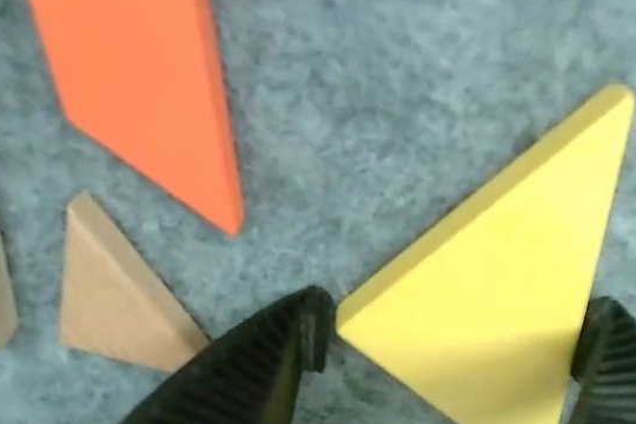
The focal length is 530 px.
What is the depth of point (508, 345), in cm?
10.5
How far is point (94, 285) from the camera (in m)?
0.104
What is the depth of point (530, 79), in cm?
9.0
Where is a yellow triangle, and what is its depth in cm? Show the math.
Pixel: (471, 318)
Edge pixels: (429, 402), (627, 137)
Apparent span = sqrt((627 - 429)^2 + (402 - 137)^2) = 331 px
Real span ≈ 6.4 cm
Distance from the camera = focal length * real span / apparent span = 530 * 6.4 / 331 = 10.2 cm
